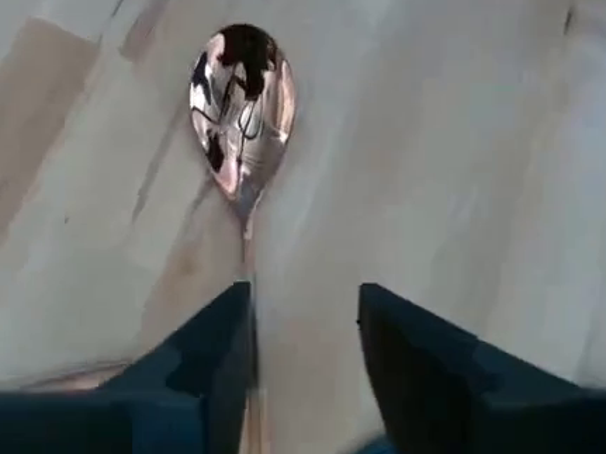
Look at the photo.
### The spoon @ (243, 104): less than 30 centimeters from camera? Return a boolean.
True

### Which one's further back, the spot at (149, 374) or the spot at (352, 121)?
The spot at (352, 121).

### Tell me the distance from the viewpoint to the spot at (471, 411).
6.2 centimeters.

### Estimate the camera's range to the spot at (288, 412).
16.9 centimeters.

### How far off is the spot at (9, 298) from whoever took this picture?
15.2 centimeters.

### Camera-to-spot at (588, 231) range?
21.9 centimeters.

